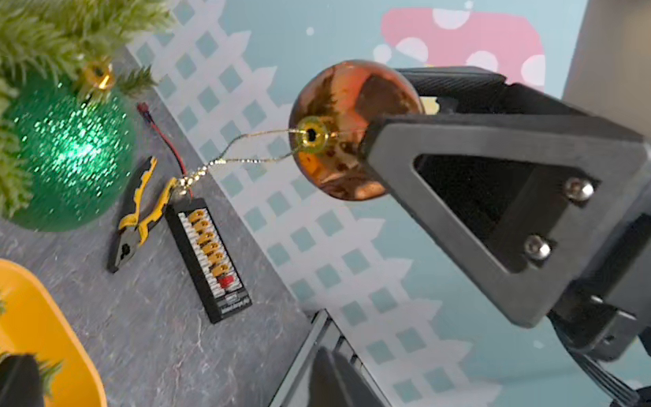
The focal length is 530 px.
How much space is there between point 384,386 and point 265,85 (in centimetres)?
43.7

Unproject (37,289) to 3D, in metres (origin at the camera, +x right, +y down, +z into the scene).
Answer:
(-0.228, 0.068, 0.390)

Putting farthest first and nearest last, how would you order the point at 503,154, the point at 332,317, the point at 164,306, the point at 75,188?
the point at 332,317
the point at 164,306
the point at 503,154
the point at 75,188

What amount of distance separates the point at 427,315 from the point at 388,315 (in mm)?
50

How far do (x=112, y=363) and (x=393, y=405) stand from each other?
0.475 m

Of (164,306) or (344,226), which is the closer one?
(164,306)

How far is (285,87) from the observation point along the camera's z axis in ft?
2.383

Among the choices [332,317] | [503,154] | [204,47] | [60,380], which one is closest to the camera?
[503,154]

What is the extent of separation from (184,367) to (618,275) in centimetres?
47.3

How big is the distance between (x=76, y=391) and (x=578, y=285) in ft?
1.169

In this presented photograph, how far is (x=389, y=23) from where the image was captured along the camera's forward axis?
2.211 feet

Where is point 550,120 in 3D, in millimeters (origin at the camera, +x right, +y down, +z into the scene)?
(68, -27, 200)

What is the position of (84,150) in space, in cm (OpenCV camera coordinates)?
(-7.1, -1.4, 14.7)

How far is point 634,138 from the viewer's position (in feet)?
0.634

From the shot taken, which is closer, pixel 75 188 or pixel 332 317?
pixel 75 188

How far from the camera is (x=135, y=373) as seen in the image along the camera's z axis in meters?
0.519

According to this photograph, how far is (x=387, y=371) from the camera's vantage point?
847mm

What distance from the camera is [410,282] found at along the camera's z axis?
785 millimetres

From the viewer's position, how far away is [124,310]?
1.777 feet

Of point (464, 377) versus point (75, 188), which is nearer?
point (75, 188)

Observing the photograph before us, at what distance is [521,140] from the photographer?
0.631ft

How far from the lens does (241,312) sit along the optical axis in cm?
71.0

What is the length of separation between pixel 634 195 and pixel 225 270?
548 millimetres
